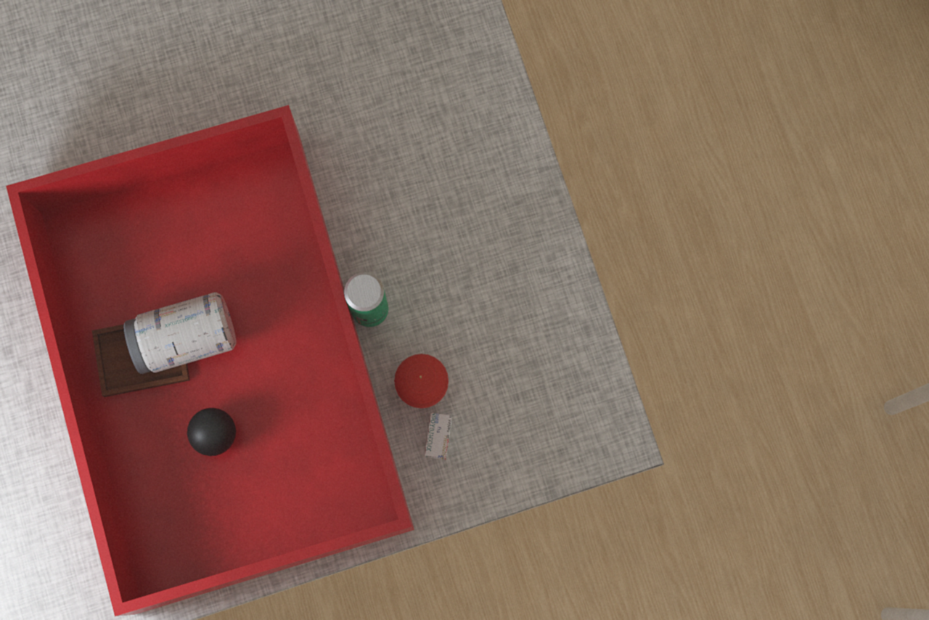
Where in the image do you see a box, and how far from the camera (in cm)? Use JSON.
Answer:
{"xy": [438, 435], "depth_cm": 206.6}

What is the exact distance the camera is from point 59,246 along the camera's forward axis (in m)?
2.135

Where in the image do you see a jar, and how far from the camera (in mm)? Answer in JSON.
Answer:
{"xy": [180, 333], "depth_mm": 2026}

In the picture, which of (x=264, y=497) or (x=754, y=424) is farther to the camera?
(x=754, y=424)

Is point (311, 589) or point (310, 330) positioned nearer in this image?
point (310, 330)

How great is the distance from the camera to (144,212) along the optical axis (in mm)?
2144

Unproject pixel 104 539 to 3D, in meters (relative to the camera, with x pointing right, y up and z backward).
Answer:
(-0.470, -0.299, -1.945)

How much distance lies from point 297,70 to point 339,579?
1.000m

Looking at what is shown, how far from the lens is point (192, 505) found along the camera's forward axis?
2069mm

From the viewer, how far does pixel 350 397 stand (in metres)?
2.096

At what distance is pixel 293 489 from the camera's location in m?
2.073

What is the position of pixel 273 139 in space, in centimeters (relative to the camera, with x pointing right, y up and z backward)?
(-27.2, 24.3, -213.2)

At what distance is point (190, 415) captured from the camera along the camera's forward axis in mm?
2091

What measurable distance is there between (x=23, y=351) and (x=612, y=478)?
2.789ft

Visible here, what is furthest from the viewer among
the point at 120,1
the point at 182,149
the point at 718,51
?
the point at 718,51

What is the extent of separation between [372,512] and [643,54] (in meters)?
1.238

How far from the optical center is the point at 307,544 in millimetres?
2059

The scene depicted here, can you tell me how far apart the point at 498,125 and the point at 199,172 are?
1.439 ft

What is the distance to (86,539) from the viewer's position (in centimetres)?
206.3
